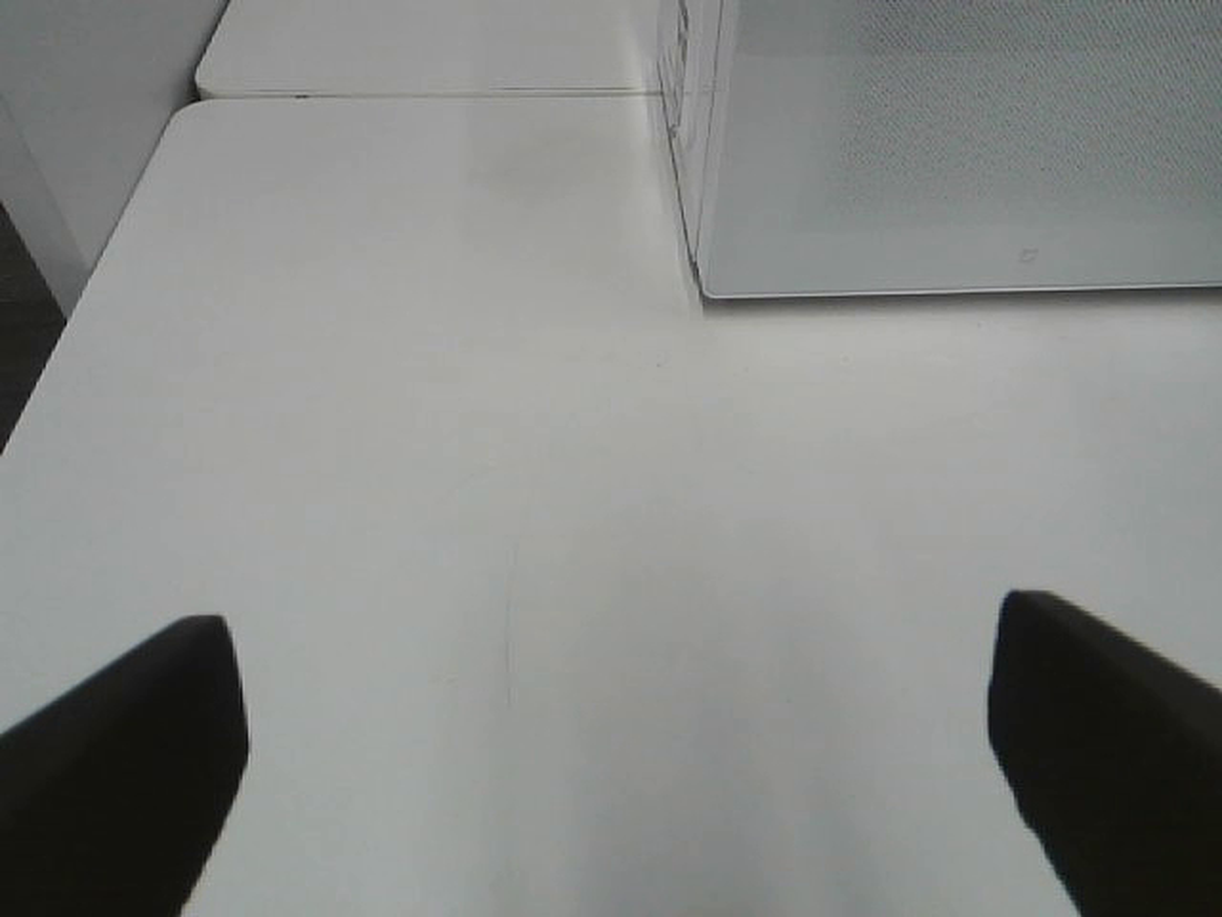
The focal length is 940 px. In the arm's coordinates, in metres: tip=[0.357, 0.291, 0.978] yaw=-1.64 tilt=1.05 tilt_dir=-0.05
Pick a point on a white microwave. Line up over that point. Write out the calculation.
White microwave: pixel (867, 144)
Going straight down, the gripper lands: below the picture
Offset right in the picture ≈ 0.123 m
Offset up in the picture ≈ 0.333 m
Picture right, in the arm's axes = (cos(yaw), sin(yaw)) = (cos(-1.64), sin(-1.64)) = (-0.069, -0.998)
Picture up, in the arm's axes = (-sin(yaw), cos(yaw)) = (0.998, -0.069)
Move = offset right × picture right + offset up × picture up = 0.123 × (-0.069, -0.998) + 0.333 × (0.998, -0.069) = (0.324, -0.146) m
Goal = tip + move = (0.357, 0.291) + (0.324, -0.146) = (0.681, 0.145) m
Distance to move = √(0.324² + (-0.146)²) = 0.355 m
Lined up to begin with (within 0.02 m)? 0.355 ≥ 0.02, so no
